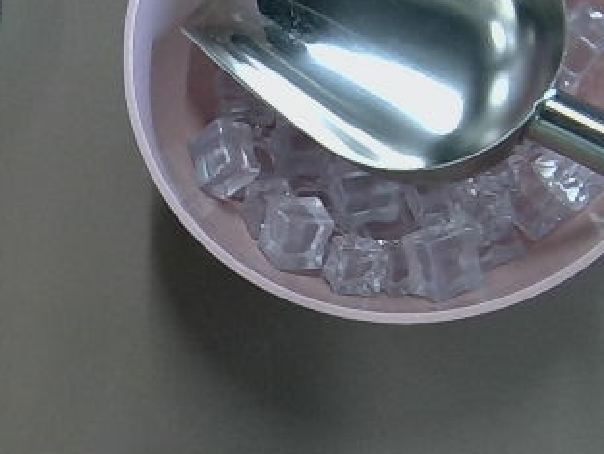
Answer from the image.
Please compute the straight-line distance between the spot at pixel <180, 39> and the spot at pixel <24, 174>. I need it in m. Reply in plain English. approx 0.116 meters
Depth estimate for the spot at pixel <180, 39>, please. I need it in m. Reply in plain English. It's about 0.363 meters away.
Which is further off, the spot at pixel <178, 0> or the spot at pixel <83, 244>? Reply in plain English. the spot at pixel <83, 244>
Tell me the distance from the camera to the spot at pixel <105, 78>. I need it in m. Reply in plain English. Estimated at 0.429 meters.
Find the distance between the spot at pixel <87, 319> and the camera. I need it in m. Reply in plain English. I'd estimate 0.410 meters.
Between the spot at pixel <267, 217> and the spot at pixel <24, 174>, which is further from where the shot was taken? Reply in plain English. That would be the spot at pixel <24, 174>.
